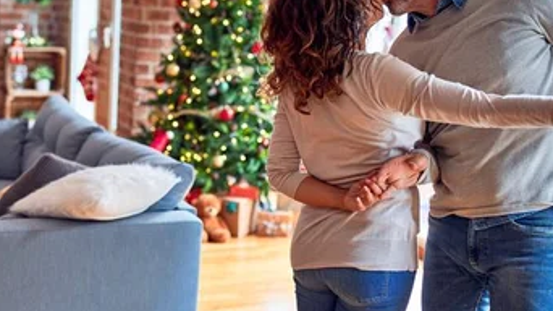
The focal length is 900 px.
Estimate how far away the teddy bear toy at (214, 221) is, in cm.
544.1
